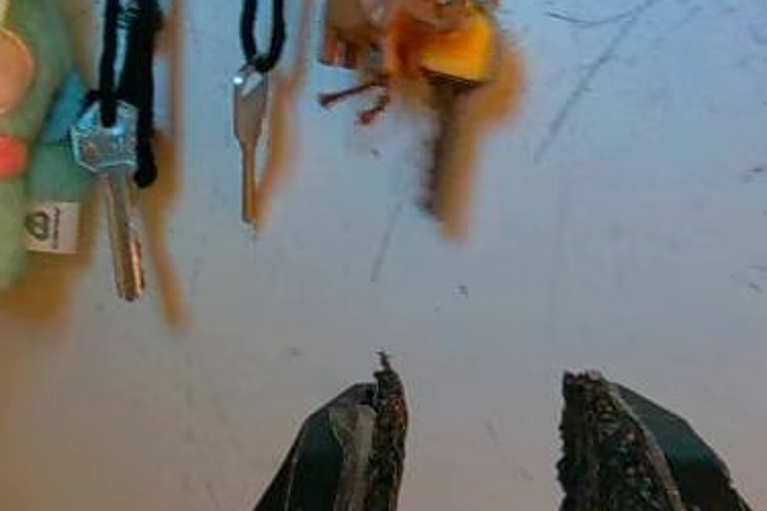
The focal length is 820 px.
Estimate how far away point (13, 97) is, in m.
0.208
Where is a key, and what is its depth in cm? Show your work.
Position in the image: (250, 84)
Opposite edges: (250, 66), (250, 223)
Apparent span = 223 - 66 = 157 px
Physical span ≈ 4.0 cm
Distance from the camera = focal length * physical span / apparent span = 820 * 4.0 / 157 = 20.9 cm
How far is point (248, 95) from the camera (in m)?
0.207
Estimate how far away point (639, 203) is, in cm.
18.1
